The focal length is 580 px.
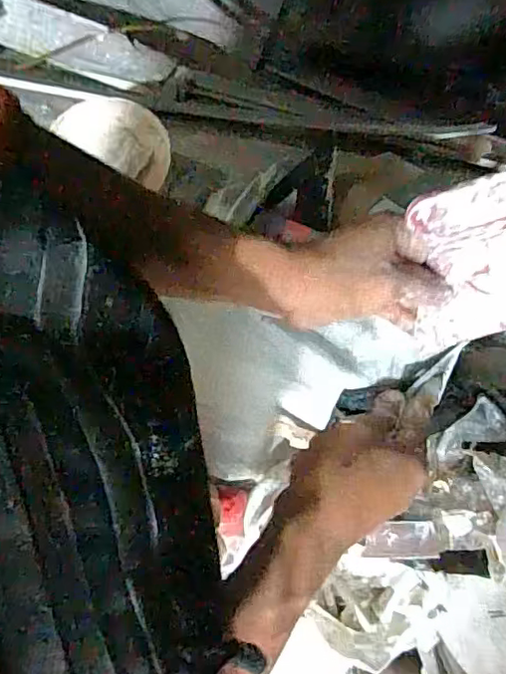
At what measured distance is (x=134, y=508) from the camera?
0.725 ft

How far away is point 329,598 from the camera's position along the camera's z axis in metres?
0.880

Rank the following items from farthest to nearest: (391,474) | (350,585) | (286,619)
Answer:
(350,585)
(391,474)
(286,619)

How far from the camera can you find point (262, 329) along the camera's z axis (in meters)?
0.786

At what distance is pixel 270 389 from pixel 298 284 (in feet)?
1.596

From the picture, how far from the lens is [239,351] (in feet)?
2.685

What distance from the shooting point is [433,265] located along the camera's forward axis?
1.261 feet

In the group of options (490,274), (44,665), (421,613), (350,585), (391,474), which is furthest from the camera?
(350,585)

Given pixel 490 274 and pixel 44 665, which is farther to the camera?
pixel 490 274

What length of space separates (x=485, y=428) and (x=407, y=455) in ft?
1.520

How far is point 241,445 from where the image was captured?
0.895 metres

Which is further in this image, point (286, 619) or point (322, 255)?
point (322, 255)

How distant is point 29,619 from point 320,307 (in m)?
0.236

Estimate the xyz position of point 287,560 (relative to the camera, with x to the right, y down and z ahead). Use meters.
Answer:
(0.018, 0.117, 0.302)

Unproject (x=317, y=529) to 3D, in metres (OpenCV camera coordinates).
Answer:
(0.035, 0.104, 0.310)

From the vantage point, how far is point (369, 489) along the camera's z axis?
327 mm

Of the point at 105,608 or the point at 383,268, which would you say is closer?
the point at 105,608

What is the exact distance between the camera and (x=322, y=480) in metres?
0.326

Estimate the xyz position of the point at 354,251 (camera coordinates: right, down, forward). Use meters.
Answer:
(0.062, -0.052, 0.352)

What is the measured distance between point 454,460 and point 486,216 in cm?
45.3

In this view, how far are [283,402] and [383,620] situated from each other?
1.060 feet

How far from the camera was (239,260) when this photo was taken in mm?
355

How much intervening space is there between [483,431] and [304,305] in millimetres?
500
